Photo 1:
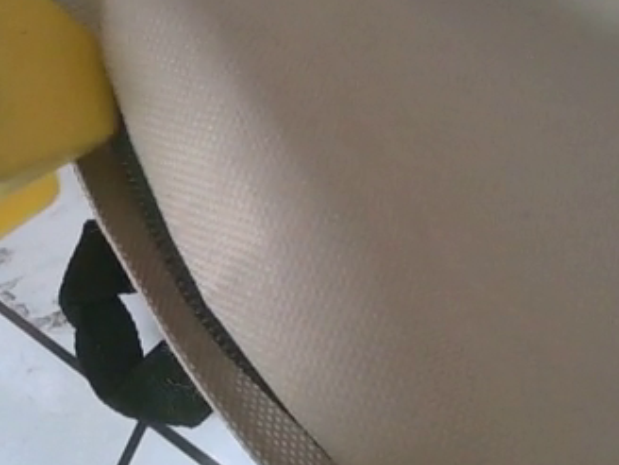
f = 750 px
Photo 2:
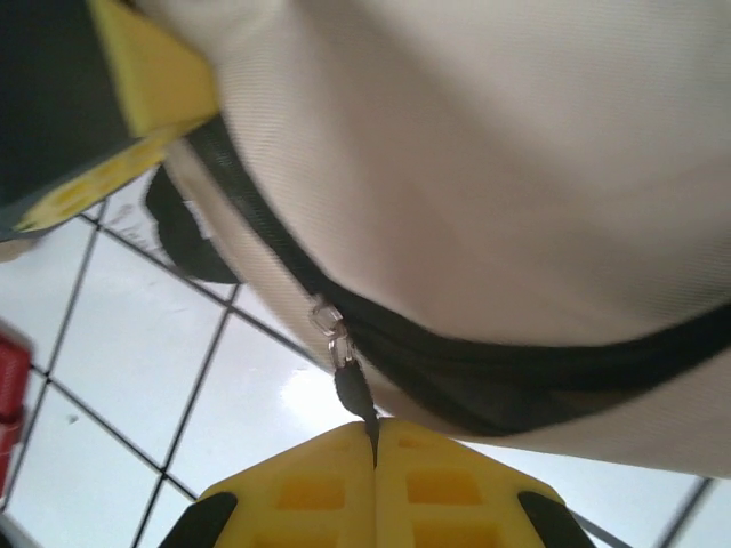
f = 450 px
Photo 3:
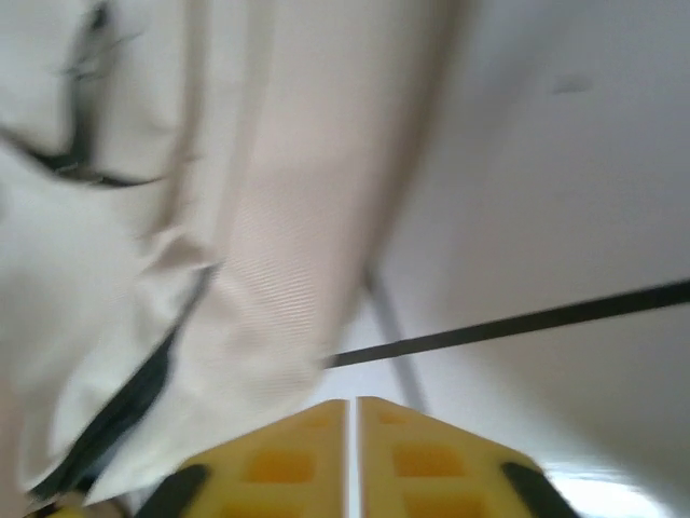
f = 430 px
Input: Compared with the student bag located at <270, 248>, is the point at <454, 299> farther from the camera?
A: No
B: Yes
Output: A
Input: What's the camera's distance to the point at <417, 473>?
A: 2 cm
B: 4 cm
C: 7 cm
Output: C
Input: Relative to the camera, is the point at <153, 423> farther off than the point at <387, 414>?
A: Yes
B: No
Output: A
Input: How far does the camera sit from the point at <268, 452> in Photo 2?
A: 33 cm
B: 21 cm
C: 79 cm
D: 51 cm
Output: B
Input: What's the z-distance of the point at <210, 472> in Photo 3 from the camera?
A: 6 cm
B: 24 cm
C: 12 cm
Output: A
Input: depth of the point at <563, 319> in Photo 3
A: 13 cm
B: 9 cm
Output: B
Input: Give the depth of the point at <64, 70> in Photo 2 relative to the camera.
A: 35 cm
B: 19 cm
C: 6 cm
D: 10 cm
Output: D
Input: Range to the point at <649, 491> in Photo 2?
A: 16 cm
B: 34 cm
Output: A
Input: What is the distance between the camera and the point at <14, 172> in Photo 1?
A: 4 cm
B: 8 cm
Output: B
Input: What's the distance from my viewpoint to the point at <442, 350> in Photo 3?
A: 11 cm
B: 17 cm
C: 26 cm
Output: A
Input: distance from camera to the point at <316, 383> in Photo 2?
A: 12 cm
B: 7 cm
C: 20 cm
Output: C
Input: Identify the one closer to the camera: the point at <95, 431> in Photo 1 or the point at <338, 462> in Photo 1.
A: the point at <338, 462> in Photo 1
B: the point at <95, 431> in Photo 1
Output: A
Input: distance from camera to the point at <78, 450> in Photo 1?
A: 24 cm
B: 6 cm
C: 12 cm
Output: A
